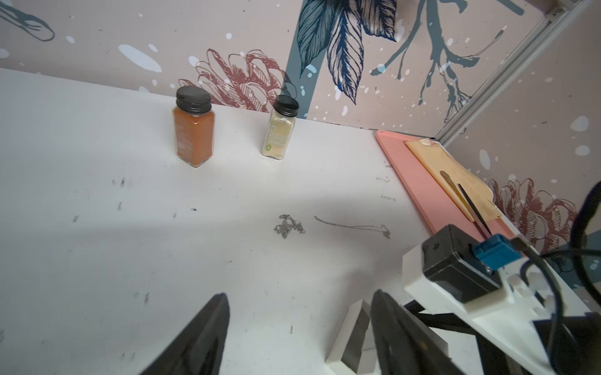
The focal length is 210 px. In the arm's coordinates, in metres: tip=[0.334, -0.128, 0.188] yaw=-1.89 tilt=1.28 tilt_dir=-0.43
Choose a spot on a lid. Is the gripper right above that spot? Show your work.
Lid: pixel (192, 100)
Where the gripper would land: (240, 362)
Offset right in the image ≈ -0.123 m
Offset up in the image ≈ 0.233 m
Image right, in the arm's axes = (cos(yaw), sin(yaw)) = (cos(-1.89), sin(-1.89)) = (-0.314, -0.949)
Image up, in the arm's axes = (-sin(yaw), cos(yaw)) = (0.949, -0.314)
Move = offset right × image right + offset up × image up = -0.123 × (-0.314, -0.949) + 0.233 × (0.949, -0.314) = (0.260, 0.044) m
Target = tip + move = (0.334, -0.128) + (0.260, 0.044) = (0.594, -0.084) m
Distance to move = √(0.260² + 0.044²) = 0.264 m
Lined up (within 0.02 m)? 0.264 ≥ 0.02, so no
